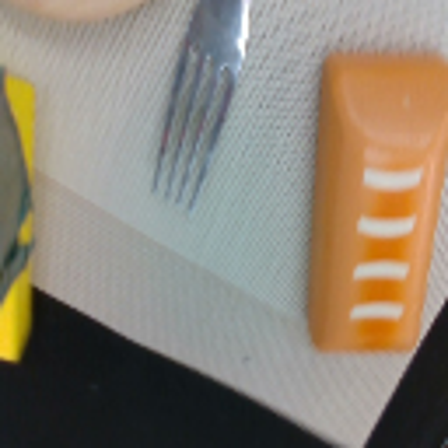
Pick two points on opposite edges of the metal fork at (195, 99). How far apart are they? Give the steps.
Real size ~ 2.1 cm
Edges: (173, 94), (224, 106)
Size in the image = sqrt((224 - 173)**2 + (106 - 94)**2) = 52 px
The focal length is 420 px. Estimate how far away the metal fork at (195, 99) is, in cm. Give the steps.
Depth = focal length * real size / size in the image = 420 * 2.1 / 52 = 17.0 cm
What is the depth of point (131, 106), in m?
0.17
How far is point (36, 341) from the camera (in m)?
0.21
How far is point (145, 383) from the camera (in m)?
0.22
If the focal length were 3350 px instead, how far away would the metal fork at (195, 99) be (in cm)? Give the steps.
Depth = focal length * real size / size in the image = 3350 * 2.1 / 52 = 135.3 cm
